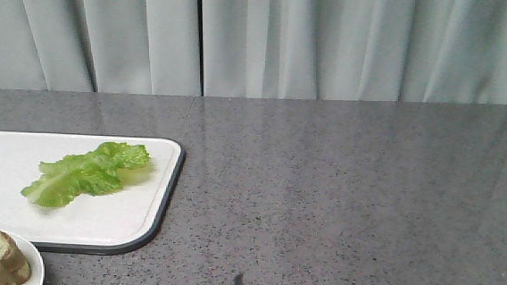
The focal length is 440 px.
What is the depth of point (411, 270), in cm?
41.4
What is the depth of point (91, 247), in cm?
43.2
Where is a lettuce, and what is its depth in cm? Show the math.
Pixel: (96, 171)
Edges: (22, 194), (148, 155)
Size in the image = sqrt((148 - 22)^2 + (194 - 155)^2) = 132 px
Physical size: about 14.9 cm
Distance from the camera = focal length * physical size / size in the image = 440 * 14.9 / 132 = 49.7 cm
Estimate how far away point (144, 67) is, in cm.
78.7
